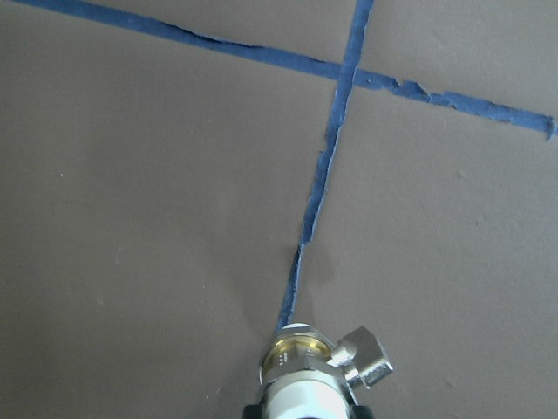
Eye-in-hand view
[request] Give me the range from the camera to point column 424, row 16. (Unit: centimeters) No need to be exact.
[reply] 24
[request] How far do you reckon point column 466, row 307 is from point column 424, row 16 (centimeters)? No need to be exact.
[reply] 18
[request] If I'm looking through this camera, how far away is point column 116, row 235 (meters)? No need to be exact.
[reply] 0.25
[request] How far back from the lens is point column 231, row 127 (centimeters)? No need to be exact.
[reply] 25
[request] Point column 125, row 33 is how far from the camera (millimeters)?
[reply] 247
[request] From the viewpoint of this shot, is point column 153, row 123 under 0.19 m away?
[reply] no
